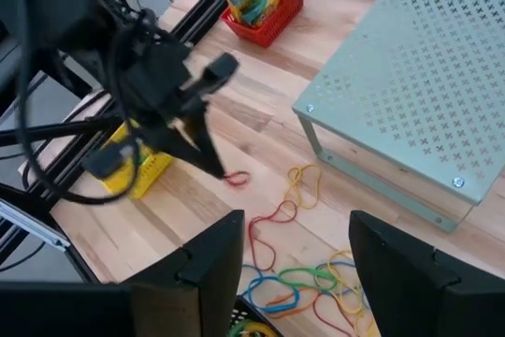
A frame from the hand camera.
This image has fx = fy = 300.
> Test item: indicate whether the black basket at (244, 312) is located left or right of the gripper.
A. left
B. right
A.
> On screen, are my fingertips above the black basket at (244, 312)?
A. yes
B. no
A.
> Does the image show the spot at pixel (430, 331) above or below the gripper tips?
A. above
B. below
B.
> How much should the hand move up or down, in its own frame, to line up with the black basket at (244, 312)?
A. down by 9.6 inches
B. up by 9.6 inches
A.
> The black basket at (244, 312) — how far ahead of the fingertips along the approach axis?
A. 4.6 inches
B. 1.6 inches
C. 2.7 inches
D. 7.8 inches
D.
